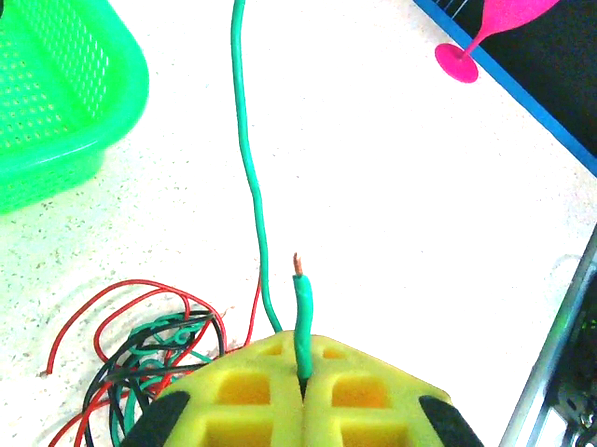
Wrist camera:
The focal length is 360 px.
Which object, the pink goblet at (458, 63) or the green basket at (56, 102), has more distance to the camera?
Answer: pink goblet
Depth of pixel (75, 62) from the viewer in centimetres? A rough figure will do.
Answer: 27
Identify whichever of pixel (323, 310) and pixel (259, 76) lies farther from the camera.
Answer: pixel (259, 76)
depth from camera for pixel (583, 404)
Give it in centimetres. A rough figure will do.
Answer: 34
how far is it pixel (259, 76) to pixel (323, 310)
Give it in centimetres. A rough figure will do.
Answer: 25
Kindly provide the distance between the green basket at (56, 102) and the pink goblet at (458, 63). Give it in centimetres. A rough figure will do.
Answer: 50
